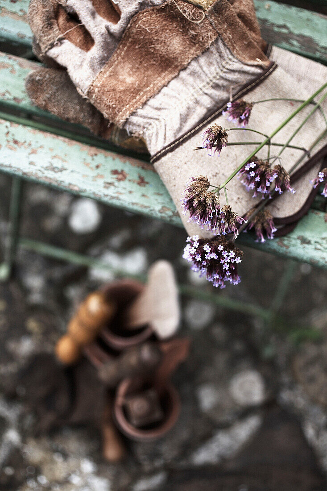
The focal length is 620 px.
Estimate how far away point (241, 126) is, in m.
0.486
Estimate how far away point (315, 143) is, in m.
0.493
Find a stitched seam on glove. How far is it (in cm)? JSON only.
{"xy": [213, 114], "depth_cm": 48.8}
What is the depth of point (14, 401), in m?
0.719
